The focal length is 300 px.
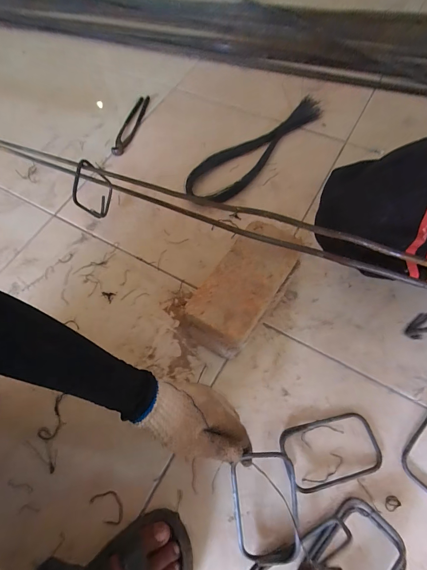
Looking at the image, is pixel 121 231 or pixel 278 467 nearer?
pixel 278 467

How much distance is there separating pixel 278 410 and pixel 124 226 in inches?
18.94

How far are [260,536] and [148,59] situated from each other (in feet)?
3.704

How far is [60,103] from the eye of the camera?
2.501 feet

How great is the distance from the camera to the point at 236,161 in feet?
2.340

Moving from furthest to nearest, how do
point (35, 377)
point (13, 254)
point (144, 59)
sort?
point (144, 59) → point (13, 254) → point (35, 377)

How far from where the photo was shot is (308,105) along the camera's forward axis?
30.05 inches

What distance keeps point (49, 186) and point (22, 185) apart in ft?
0.290

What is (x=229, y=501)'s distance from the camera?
0.430 metres

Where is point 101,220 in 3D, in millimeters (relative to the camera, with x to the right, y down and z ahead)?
(-246, -142, 648)

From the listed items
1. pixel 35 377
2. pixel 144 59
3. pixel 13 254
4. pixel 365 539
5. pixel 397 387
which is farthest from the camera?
pixel 144 59

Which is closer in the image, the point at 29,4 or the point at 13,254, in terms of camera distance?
the point at 13,254

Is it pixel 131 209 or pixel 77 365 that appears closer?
pixel 77 365

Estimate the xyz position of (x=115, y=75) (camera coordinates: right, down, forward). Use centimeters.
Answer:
(-28.9, -61.8, 87.4)

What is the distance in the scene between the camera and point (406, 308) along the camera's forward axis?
528 millimetres

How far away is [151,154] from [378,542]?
34.59 inches

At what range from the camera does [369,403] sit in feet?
1.552

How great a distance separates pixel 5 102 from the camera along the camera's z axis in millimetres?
852

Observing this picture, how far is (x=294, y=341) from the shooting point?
0.520m

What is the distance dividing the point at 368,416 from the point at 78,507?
0.461 m

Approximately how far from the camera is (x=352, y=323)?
1.742 feet

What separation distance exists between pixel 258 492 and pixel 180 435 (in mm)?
182

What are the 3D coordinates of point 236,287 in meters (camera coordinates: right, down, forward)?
(0.036, 0.003, 0.461)
